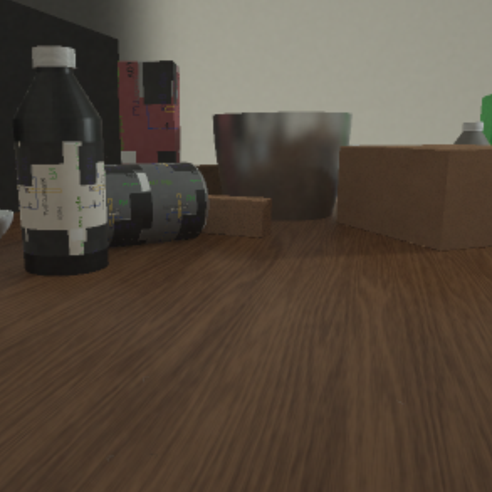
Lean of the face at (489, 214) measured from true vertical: 0°
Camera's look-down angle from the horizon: 12°
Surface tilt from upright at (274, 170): 9°
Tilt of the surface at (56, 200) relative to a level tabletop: 90°
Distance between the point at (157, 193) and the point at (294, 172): 20.6 centimetres
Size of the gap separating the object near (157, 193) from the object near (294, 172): 11.0 centimetres
